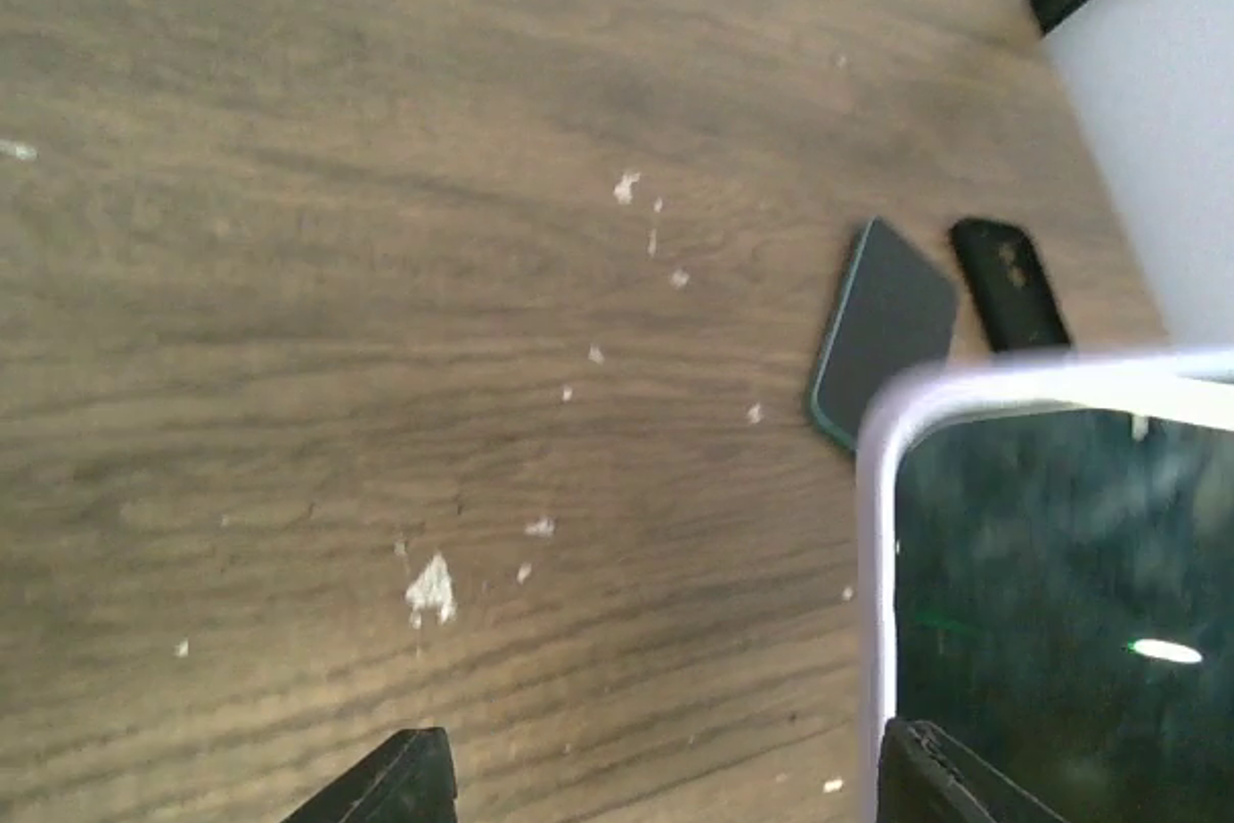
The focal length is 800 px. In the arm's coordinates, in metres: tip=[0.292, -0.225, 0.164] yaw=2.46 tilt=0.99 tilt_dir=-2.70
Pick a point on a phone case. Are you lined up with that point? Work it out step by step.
Phone case: pixel (924, 397)
Going straight down, the gripper lands at: (353, 807)
Gap right in the picture ≈ 0.036 m
Gap up in the picture ≈ 0.054 m
Picture right, in the arm's axes = (cos(yaw), sin(yaw)) = (cos(2.46), sin(2.46)) = (-0.777, 0.630)
Picture up, in the arm's axes = (-sin(yaw), cos(yaw)) = (-0.630, -0.777)
Move = gap right × picture right + gap up × picture up = 0.036 × (-0.777, 0.630) + 0.054 × (-0.630, -0.777) = (-0.062, -0.019) m
Goal = tip + move = (0.292, -0.225) + (-0.062, -0.019) = (0.230, -0.244) m
Length of the move = √((-0.062)² + (-0.019)²) = 0.065 m
Lined up (within 0.02 m)? 0.065 ≥ 0.02, so no
